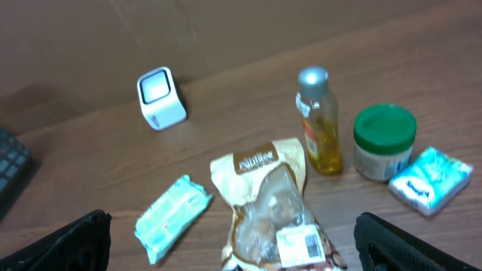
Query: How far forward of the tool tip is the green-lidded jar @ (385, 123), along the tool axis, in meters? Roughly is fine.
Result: 0.19 m.
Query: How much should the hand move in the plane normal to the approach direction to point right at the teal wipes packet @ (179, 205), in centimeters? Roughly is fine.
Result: 10 cm to the left, 19 cm down.
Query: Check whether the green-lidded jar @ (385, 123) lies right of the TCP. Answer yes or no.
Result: Yes.
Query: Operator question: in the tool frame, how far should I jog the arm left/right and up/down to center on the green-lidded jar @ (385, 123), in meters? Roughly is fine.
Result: 0.17 m to the right, 0.04 m down.
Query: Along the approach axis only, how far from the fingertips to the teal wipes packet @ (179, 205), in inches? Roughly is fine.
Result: 9 in.
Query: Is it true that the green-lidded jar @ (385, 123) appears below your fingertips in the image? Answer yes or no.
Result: No.
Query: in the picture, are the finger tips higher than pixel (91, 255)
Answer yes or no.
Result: Yes.
